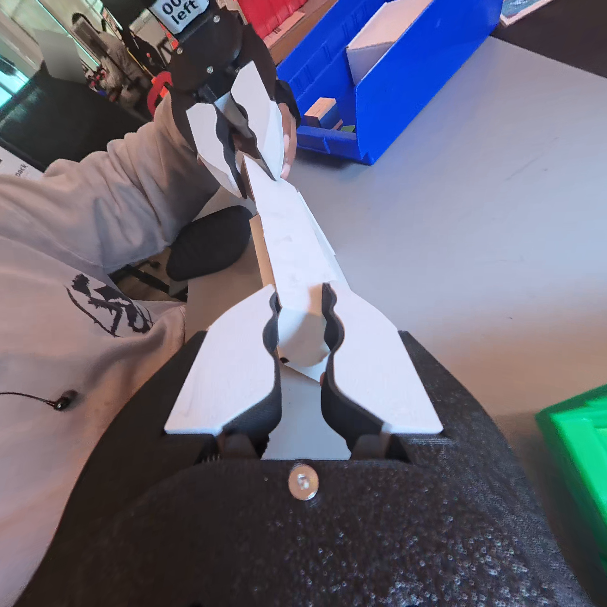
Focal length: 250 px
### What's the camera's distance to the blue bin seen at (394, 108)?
313 mm

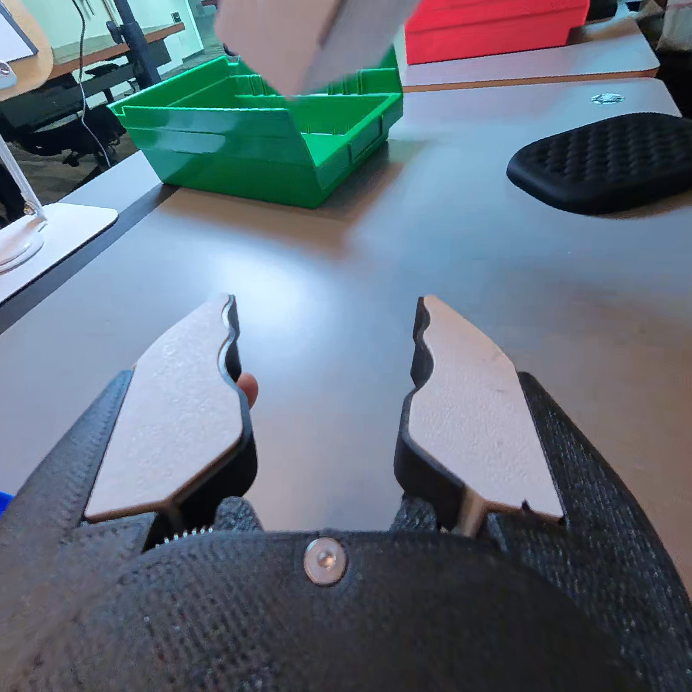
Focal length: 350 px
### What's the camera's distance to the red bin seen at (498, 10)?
570 mm

